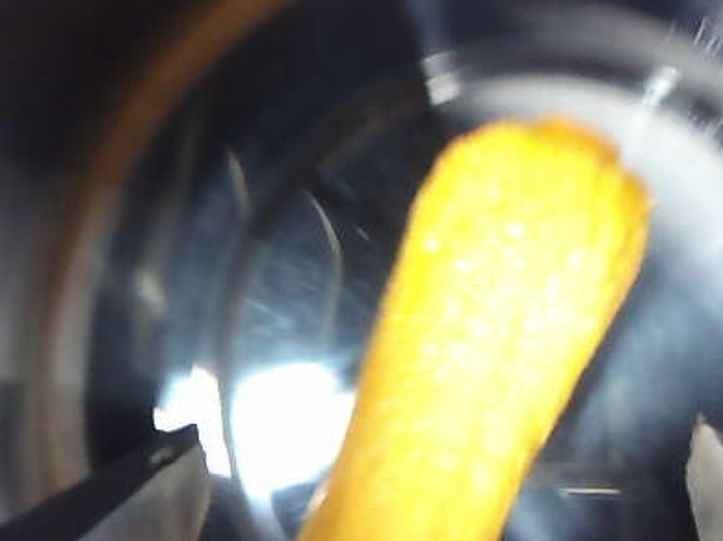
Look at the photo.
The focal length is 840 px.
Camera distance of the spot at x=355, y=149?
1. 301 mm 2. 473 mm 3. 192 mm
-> 3. 192 mm
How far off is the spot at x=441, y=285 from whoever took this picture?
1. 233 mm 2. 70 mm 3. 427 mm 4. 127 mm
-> 4. 127 mm
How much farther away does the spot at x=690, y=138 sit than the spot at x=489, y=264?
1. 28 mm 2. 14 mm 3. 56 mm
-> 3. 56 mm
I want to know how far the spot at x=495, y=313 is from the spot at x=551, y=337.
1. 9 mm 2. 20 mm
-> 1. 9 mm
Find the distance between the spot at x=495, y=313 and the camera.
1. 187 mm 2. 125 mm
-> 2. 125 mm
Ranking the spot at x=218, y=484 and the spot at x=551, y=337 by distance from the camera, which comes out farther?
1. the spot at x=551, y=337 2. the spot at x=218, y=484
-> 2. the spot at x=218, y=484
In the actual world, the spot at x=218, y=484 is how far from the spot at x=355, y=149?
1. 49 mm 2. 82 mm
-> 2. 82 mm
